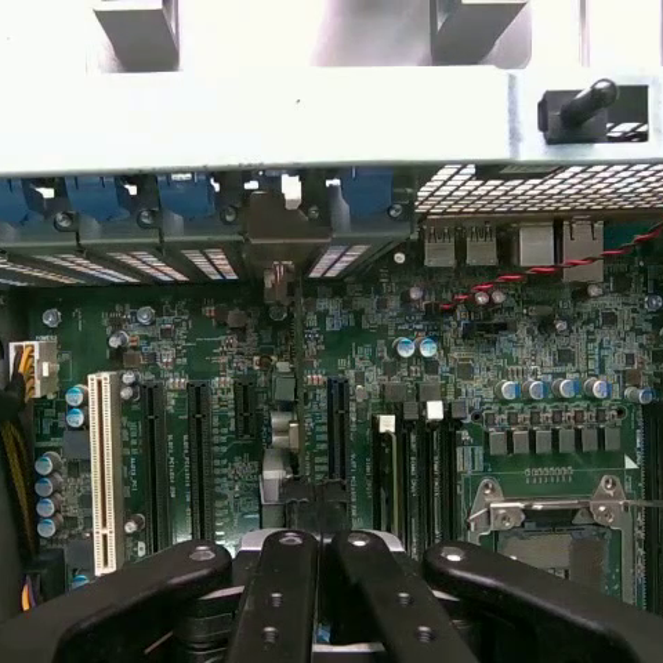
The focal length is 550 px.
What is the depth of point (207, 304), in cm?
24.2
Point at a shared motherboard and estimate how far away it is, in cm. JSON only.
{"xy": [217, 413], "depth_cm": 24.2}
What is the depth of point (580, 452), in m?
0.245
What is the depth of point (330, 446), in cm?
24.1
